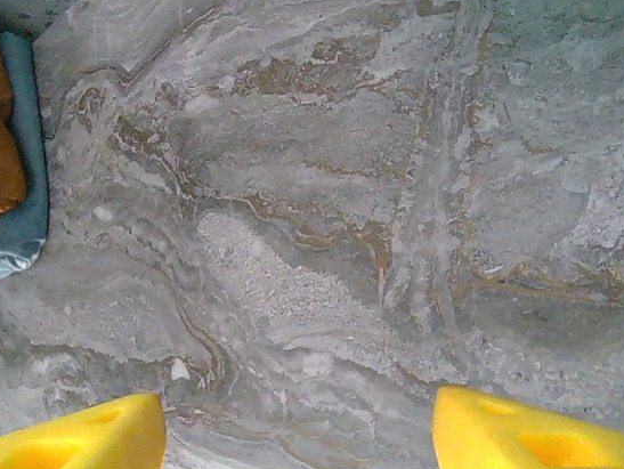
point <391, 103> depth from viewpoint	27.5 cm
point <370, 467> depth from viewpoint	26.4 cm
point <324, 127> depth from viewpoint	30.0 cm
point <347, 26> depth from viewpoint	29.7 cm
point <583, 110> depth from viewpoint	22.1 cm
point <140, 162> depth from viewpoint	40.3 cm
